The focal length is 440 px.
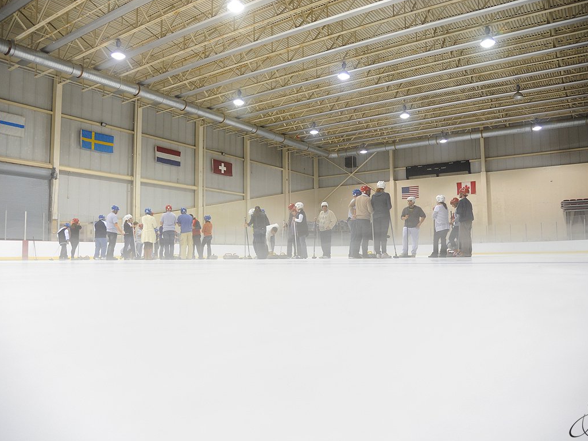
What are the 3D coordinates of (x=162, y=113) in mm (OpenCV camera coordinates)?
(-6028, -4922, 20226)

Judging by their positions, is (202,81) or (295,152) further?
(295,152)

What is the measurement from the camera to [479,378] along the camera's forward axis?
1.96ft

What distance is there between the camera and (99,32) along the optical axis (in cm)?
1457

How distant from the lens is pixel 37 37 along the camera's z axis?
47.6ft

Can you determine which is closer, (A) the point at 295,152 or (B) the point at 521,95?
(B) the point at 521,95

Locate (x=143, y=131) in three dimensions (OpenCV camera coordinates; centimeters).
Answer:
(-663, -390, 1937)

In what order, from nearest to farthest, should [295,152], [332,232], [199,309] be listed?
[199,309], [332,232], [295,152]

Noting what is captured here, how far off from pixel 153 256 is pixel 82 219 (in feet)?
13.9

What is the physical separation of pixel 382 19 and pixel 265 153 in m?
13.5

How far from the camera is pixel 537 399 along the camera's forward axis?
0.54m

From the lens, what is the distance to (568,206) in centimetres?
2071

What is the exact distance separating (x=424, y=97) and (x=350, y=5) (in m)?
7.59

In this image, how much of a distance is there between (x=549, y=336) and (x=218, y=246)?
1411cm

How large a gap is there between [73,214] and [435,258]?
1336cm

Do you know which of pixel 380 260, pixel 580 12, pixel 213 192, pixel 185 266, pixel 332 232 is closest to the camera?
pixel 185 266

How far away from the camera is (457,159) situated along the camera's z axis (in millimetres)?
25595

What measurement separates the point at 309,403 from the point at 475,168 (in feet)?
88.4

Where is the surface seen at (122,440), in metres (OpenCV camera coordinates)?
(-0.17, 0.22, 0.44)

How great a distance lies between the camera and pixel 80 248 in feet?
47.7

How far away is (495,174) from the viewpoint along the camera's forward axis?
24428mm

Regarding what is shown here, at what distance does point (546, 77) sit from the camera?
702 inches

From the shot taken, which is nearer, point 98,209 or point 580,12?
point 580,12
